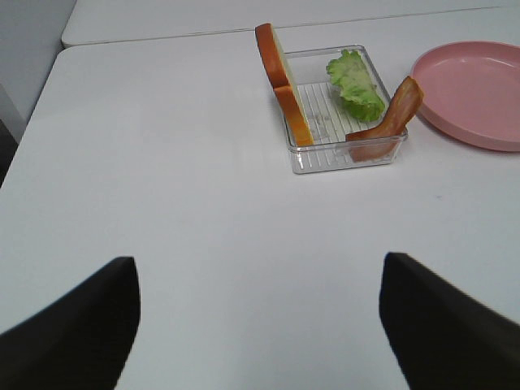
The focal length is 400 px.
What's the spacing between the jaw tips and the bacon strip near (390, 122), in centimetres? Something like 39.1 centimeters.
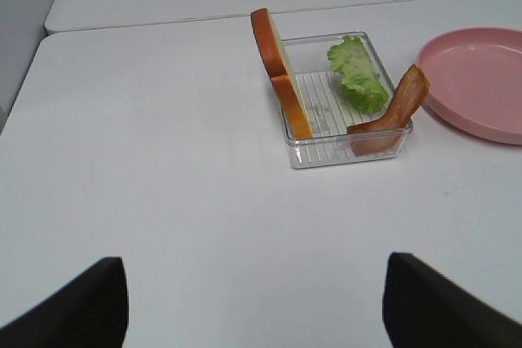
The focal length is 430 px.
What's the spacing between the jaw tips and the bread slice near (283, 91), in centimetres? Something like 34.2 centimeters.
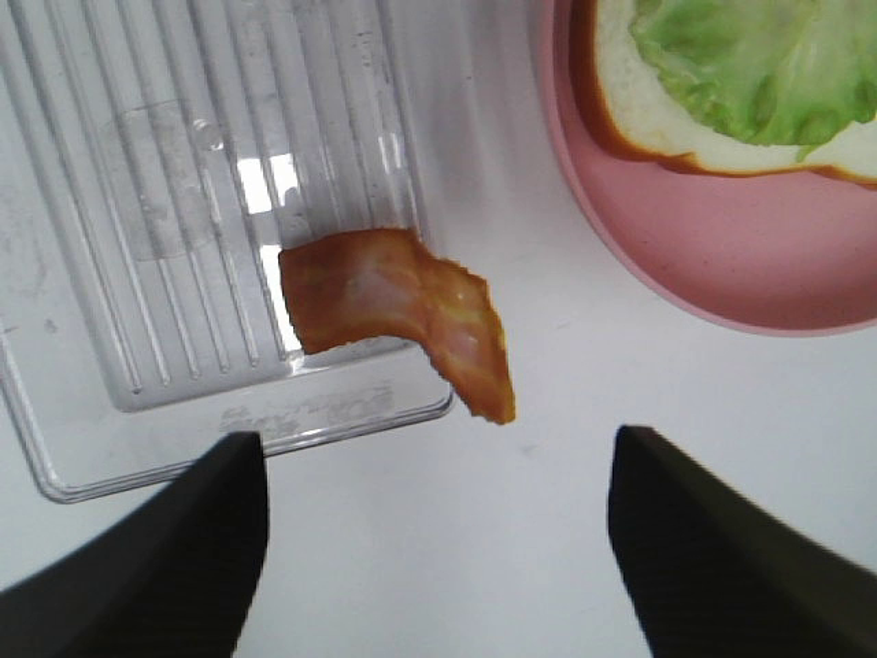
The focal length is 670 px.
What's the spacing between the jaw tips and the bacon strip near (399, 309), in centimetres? Something like 13.0 centimeters.
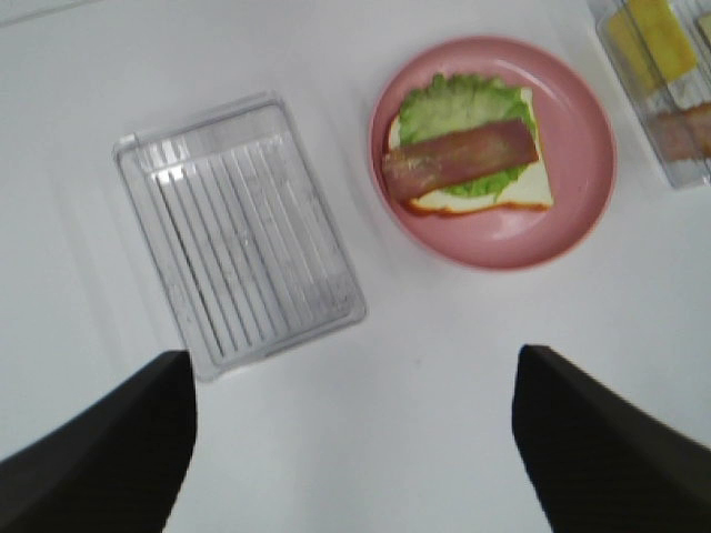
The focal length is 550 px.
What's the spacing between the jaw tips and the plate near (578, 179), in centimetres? Something like 41.4 centimeters.
